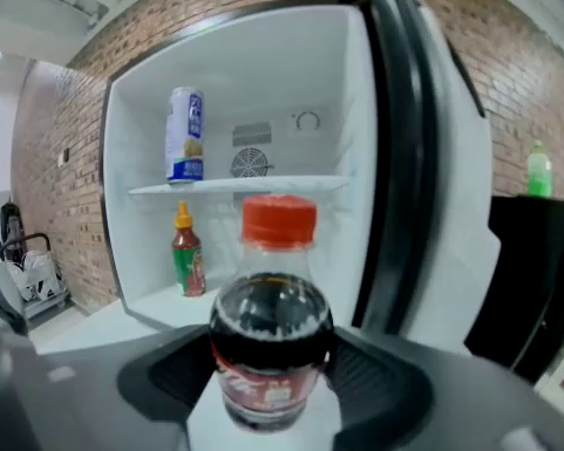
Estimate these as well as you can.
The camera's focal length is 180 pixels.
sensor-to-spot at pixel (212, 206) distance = 16.2in
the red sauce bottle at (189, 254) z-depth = 11.2in
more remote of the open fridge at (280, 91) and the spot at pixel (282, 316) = The open fridge at (280, 91)
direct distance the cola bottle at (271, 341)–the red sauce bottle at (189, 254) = 11.0in
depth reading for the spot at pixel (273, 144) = 14.2in
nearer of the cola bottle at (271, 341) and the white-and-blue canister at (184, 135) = The cola bottle
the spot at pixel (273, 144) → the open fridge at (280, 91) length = 4.2in
